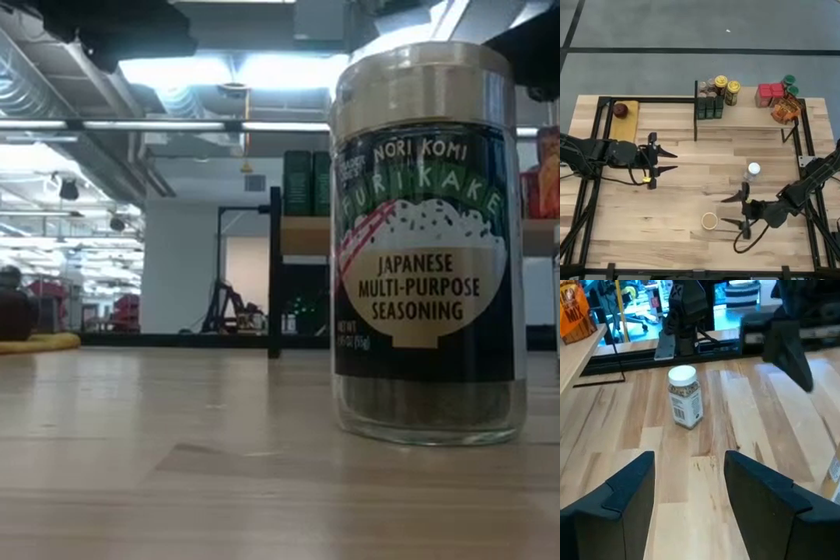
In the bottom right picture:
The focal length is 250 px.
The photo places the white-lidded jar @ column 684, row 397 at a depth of forty-one centimetres.
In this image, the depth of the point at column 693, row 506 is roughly thirty-five centimetres.
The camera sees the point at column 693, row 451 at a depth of forty-two centimetres.
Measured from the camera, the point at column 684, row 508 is thirty-five centimetres away.
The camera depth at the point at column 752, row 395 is fifty-three centimetres.
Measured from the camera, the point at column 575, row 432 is forty-eight centimetres away.
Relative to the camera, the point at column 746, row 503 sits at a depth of nine centimetres.
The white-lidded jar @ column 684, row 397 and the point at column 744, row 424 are thirteen centimetres apart.
